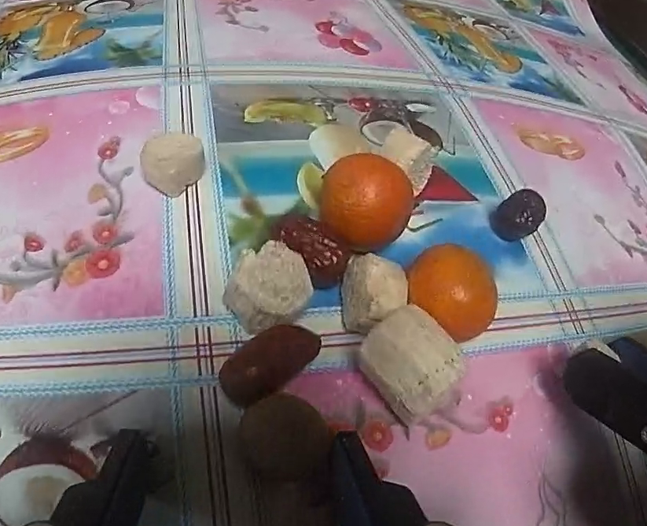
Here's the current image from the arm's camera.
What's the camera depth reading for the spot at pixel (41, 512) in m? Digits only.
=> 0.098
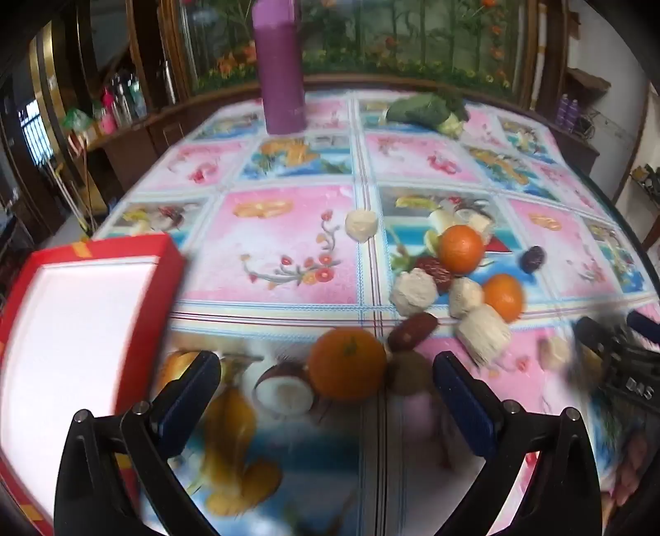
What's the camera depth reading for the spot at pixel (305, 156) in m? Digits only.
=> 0.270
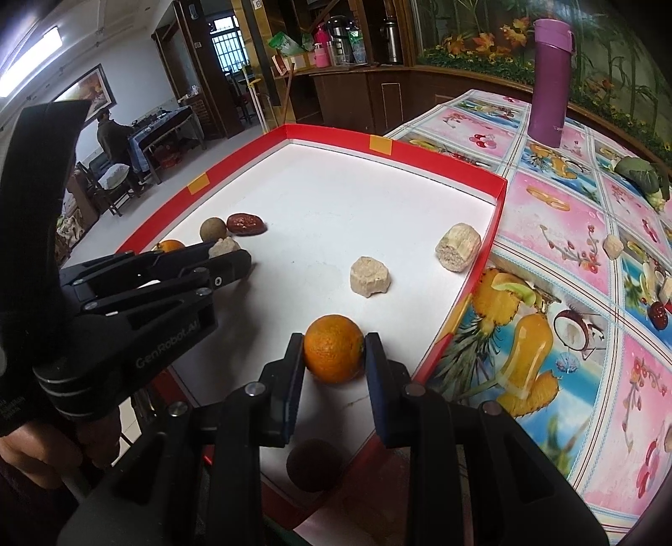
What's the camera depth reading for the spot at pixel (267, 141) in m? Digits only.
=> 0.270
